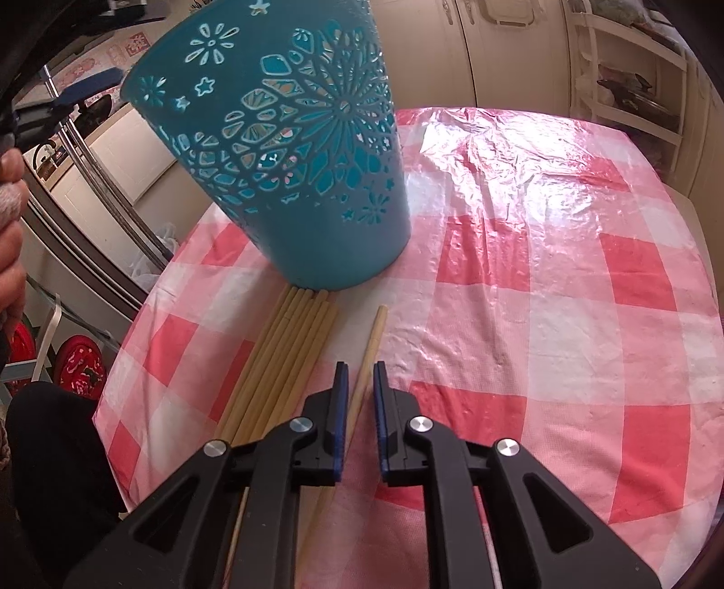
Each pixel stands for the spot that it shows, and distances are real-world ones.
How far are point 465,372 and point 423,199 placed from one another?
0.13 m

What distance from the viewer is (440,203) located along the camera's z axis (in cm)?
18.5

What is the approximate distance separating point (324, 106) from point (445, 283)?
4.25 inches

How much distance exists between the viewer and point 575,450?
0.08 metres

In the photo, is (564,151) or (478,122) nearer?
(564,151)

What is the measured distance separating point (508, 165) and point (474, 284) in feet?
0.43

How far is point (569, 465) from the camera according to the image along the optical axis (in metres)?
0.08

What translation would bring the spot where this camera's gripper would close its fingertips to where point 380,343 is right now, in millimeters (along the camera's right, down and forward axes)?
(8, -16, 11)

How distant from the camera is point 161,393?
164 millimetres

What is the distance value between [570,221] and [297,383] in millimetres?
200

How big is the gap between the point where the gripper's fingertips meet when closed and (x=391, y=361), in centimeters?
1.6

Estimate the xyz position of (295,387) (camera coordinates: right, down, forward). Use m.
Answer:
(-0.035, 0.044, 0.139)

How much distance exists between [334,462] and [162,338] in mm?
211

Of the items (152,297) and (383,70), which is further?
(152,297)

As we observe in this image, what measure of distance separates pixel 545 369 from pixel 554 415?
23 mm

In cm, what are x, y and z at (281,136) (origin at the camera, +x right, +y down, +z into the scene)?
(-2.9, -6.0, 8.4)

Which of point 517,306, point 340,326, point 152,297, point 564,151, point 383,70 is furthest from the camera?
point 152,297

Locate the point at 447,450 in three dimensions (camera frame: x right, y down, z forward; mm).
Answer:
(23, 41, 67)

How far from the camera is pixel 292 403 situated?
0.13m

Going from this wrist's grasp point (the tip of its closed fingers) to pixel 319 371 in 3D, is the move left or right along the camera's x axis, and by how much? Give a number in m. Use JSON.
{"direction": "left", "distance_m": 0.023}

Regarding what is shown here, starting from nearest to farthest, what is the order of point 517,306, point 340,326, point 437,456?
point 437,456
point 517,306
point 340,326

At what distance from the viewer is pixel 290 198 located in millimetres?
108

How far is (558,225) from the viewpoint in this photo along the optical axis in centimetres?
14.4

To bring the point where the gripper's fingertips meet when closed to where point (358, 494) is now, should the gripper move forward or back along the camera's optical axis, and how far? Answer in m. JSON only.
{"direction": "back", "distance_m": 0.029}

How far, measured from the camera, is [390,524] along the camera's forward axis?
8.8cm

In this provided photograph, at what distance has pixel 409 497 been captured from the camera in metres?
0.09

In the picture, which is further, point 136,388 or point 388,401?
point 136,388
